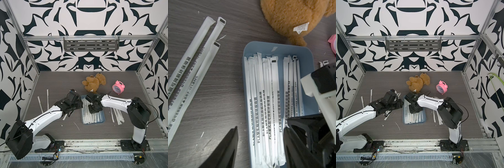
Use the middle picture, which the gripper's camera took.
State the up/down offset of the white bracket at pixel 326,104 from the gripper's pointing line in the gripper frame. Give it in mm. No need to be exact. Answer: Relative to where the jaws point in the wrist view, the white bracket at pixel 326,104 is 7 mm up.
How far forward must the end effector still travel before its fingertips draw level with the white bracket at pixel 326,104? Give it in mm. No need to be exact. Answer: The white bracket at pixel 326,104 lies ahead of the gripper tips, along the gripper axis, by 35 mm.
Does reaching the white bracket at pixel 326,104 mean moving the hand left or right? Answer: Relative to the gripper, the white bracket at pixel 326,104 is on the right.
